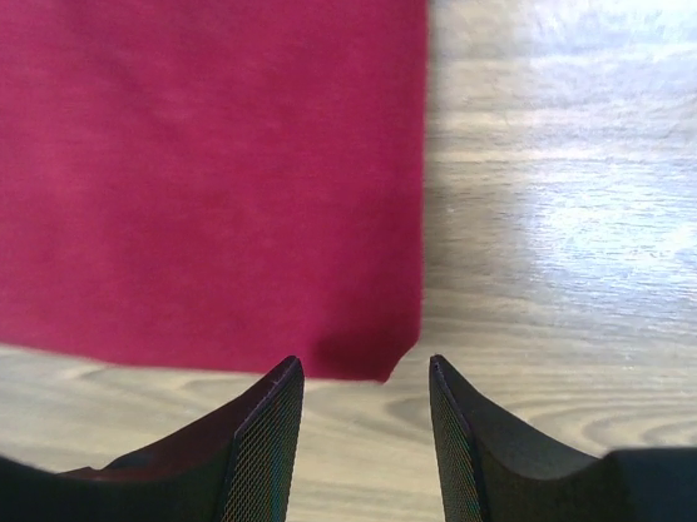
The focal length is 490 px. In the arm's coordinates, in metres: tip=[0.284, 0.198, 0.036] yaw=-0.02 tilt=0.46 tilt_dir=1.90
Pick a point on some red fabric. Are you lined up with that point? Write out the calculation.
Red fabric: pixel (199, 165)
Where the gripper would land: (373, 339)
Gap right in the image: about -0.052 m
Gap up in the image: about 0.057 m
Image right, in the arm's axes = (cos(yaw), sin(yaw)) = (cos(-0.02), sin(-0.02)) = (1.000, -0.020)
Image up, in the arm's axes = (-sin(yaw), cos(yaw)) = (0.020, 1.000)
Move = gap right * image right + gap up * image up = -0.052 * (1.000, -0.020) + 0.057 * (0.020, 1.000) = (-0.051, 0.058) m
Target = tip + move = (0.284, 0.198) + (-0.051, 0.058) = (0.233, 0.256) m
Distance to move = sqrt((-0.051)^2 + 0.058^2) = 0.077 m
Lined up (within 0.02 m)? 0.077 >= 0.02, so no
